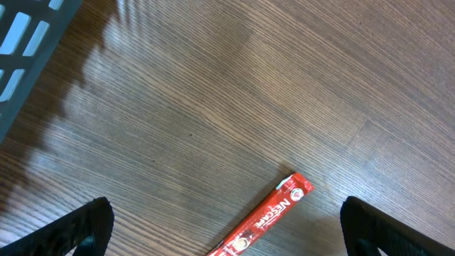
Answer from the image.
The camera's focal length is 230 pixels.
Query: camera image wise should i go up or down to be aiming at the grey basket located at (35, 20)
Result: up
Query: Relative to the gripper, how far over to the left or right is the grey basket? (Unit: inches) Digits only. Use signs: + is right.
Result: -4.7
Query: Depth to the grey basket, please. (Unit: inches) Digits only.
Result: 5.6
